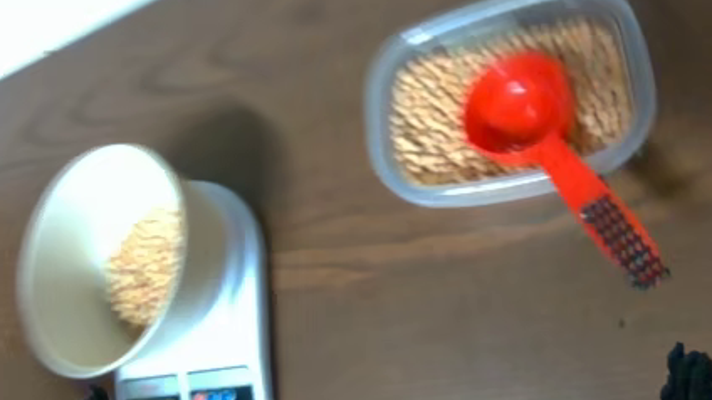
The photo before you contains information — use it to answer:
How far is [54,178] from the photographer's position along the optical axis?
61.2 centimetres

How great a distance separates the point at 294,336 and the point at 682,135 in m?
0.302

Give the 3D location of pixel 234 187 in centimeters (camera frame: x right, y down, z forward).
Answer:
(-10.7, -1.1, 48.5)

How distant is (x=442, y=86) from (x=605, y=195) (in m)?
0.133

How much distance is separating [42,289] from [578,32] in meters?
0.430

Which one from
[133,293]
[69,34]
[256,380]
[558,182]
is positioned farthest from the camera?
[69,34]

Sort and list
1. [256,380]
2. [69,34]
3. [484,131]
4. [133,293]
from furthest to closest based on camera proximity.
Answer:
1. [69,34]
2. [133,293]
3. [256,380]
4. [484,131]

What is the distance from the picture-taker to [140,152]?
399mm

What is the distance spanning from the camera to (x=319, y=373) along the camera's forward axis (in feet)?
1.318

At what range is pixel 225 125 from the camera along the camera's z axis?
1.672 ft

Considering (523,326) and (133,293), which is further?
(133,293)

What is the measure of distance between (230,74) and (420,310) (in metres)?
0.292

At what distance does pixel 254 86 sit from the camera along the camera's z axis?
0.505 meters

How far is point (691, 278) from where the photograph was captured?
1.006 ft

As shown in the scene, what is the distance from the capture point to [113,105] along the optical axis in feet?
1.953

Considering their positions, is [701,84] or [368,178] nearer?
[701,84]

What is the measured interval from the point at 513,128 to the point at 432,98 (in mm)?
59

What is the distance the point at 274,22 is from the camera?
0.513 m

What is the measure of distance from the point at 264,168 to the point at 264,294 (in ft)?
0.364

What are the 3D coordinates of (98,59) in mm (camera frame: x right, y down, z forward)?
(-290, -157, 629)

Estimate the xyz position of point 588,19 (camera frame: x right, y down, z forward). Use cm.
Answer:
(13.6, -10.5, 31.8)

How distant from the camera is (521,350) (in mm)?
340

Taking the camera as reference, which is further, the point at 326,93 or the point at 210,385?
the point at 326,93
